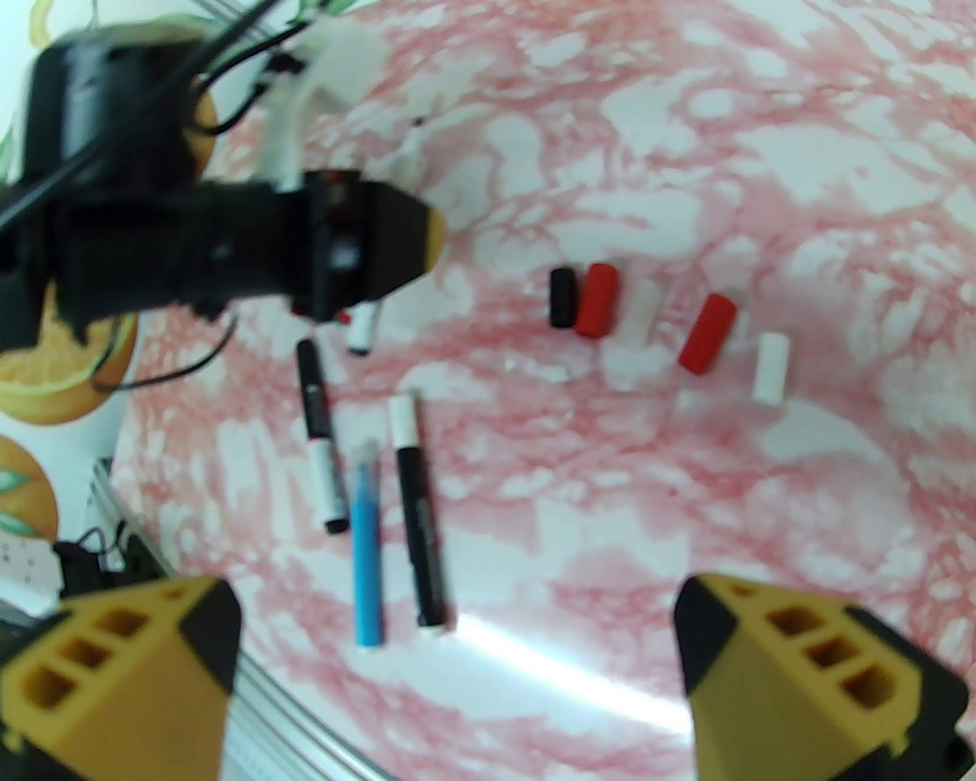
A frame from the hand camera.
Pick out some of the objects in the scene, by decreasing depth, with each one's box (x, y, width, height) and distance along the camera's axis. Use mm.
- black marker: [296, 339, 53, 196], 317 mm
- white cap: [389, 394, 31, 56], 299 mm
- blue pen: [350, 441, 34, 207], 299 mm
- black marker: [389, 395, 57, 239], 271 mm
- black cap: [549, 266, 30, 63], 263 mm
- red cap: [574, 262, 47, 77], 250 mm
- white cap: [615, 278, 48, 71], 246 mm
- red cap: [678, 293, 59, 82], 214 mm
- white cap: [753, 332, 38, 75], 195 mm

